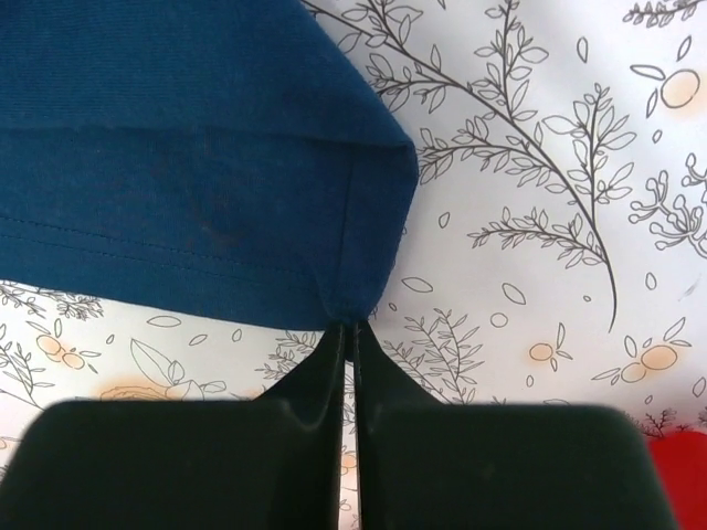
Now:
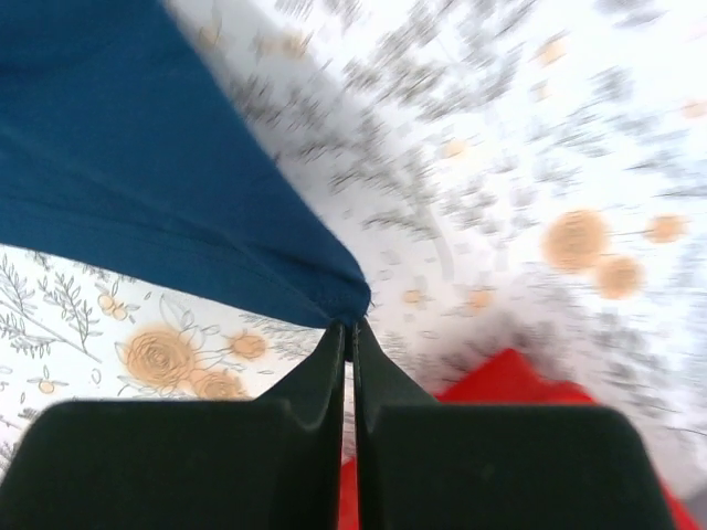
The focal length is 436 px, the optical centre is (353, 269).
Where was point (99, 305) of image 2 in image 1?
[41, 348]
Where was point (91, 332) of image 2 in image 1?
[38, 383]
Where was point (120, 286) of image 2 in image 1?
[66, 325]
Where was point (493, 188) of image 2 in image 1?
out of view
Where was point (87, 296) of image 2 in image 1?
[20, 337]
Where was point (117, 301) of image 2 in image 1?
[66, 345]
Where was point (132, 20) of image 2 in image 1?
out of view
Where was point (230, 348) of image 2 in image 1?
hidden
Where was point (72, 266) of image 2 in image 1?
out of view
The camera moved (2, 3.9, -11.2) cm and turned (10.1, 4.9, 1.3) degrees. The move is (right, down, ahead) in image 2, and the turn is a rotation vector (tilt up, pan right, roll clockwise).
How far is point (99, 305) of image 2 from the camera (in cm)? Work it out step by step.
Same point in image 1: (41, 348)
Lens distortion: small
With the camera's turn undone = (41, 348) rotated by (-10.1, -4.9, -1.3) degrees = (-35, 448)
Parallax in y = 448 - 305 = 143 px
Pixels from centre = 448 - 269 = 179 px
Depth = (focal length * move down - pixels from centre * move ahead) / parallax = (436 * 3.9 - 179 * (-11.2)) / 143 = (1700.4 - (-2004.8)) / 143 = 3705.2 / 143 = 25.9 cm
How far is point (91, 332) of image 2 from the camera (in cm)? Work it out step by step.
Same point in image 1: (38, 383)
Lens distortion: small
With the camera's turn undone = (38, 383) rotated by (-10.1, -4.9, -1.3) degrees = (-44, 491)
Parallax in y = 491 - 332 = 159 px
Pixels from centre = 491 - 269 = 222 px
Depth = (focal length * move down - pixels from centre * move ahead) / parallax = (436 * 3.9 - 222 * (-11.2)) / 159 = (1700.4 - (-2486.4)) / 159 = 4186.8 / 159 = 26.3 cm
